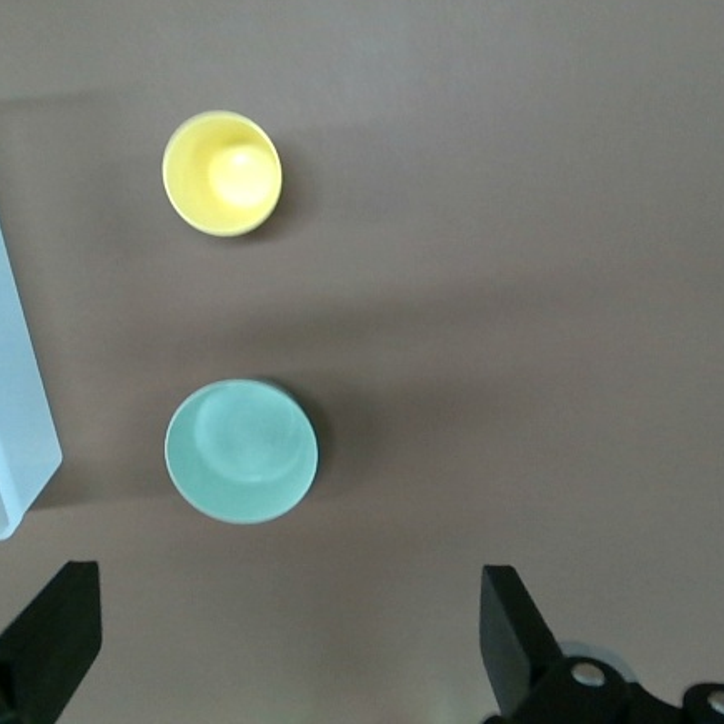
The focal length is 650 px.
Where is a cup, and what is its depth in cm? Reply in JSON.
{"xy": [222, 173], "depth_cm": 48.8}
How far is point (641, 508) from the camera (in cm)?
55.5
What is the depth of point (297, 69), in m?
0.47
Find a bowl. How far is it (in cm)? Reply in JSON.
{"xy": [242, 451], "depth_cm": 54.9}
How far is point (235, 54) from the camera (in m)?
0.47
